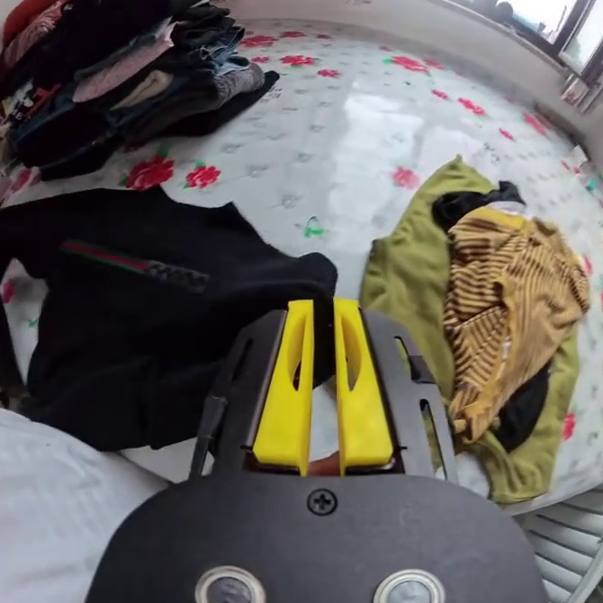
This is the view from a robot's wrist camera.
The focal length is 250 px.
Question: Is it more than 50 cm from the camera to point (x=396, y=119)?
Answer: yes

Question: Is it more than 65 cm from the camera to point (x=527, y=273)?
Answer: no

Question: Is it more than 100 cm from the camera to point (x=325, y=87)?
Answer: no

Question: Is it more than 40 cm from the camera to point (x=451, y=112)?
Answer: yes

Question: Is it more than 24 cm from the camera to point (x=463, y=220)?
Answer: yes

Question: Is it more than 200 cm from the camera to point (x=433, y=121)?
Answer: no

